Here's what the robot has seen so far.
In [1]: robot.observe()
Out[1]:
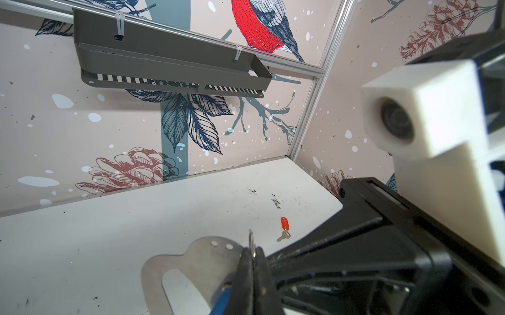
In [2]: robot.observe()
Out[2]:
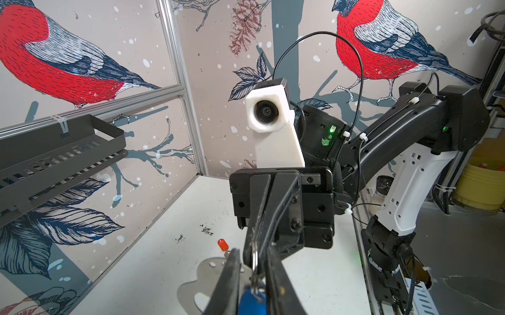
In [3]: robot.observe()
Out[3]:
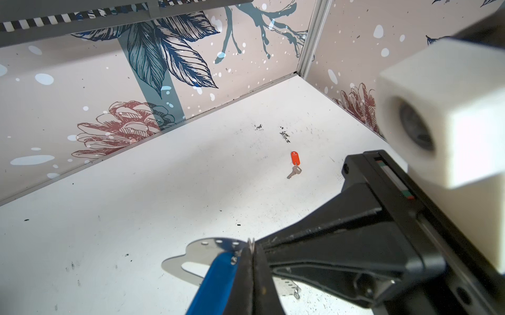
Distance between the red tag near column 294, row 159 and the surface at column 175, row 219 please 36.0 cm
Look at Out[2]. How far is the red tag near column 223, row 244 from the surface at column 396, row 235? 46.5 cm
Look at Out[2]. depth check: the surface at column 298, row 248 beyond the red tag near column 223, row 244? No
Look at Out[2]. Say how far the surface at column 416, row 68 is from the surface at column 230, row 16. 59.9 cm
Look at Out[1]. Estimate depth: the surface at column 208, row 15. 47.9 cm
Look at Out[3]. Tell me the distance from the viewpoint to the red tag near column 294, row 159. 54.3 cm
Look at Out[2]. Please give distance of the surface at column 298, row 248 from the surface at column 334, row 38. 59.8 cm
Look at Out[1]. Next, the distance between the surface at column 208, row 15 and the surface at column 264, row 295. 58.8 cm
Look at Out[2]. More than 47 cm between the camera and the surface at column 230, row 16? Yes
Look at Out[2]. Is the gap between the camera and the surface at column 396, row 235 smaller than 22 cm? No
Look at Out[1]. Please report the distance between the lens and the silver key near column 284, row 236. 53.6 cm
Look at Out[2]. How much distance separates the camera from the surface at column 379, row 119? 30.5 cm
